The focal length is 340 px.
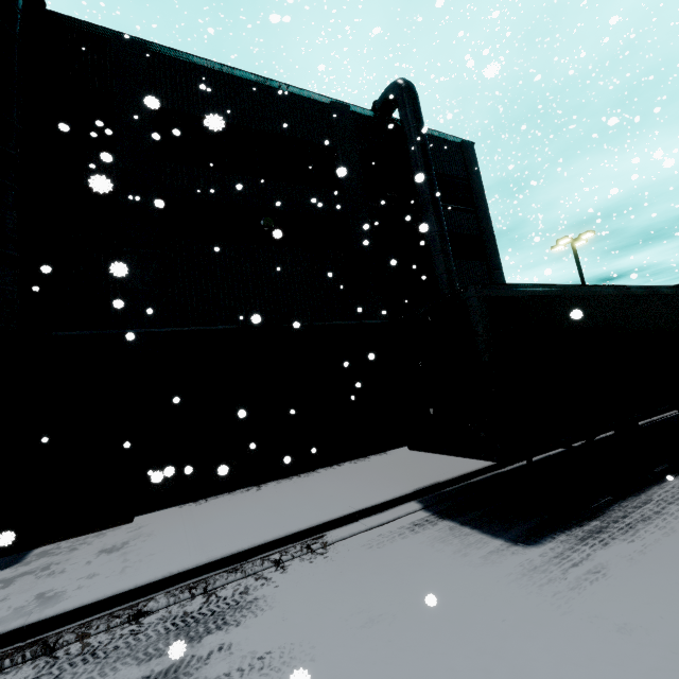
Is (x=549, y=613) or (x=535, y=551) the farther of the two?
(x=535, y=551)

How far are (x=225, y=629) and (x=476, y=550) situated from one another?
3577mm

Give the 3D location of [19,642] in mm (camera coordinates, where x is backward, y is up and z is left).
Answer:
(-4336, -3868, 4085)

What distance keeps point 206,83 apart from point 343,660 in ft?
53.3

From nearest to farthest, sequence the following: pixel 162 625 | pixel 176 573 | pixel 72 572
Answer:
1. pixel 162 625
2. pixel 176 573
3. pixel 72 572

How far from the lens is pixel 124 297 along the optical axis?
31.7 feet

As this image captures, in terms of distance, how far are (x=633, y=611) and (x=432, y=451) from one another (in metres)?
3.46

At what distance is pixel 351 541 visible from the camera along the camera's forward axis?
5988 mm

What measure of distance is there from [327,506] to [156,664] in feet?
13.0

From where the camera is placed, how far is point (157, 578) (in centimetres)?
509

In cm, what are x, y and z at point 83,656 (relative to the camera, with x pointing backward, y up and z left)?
(-400, -373, 302)

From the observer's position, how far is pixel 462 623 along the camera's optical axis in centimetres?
362

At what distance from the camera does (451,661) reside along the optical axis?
124 inches

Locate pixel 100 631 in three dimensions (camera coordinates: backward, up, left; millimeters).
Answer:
(-4402, -3790, 3102)

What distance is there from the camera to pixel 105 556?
631cm

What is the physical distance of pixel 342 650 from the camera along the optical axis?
347 centimetres

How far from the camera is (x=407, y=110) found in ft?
48.2

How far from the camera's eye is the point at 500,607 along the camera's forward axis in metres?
3.76

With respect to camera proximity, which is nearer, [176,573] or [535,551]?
[535,551]

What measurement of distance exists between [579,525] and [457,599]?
9.06ft

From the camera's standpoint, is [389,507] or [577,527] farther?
[389,507]

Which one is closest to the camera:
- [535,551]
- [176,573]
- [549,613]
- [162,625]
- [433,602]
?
[433,602]

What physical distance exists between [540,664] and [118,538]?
7845mm
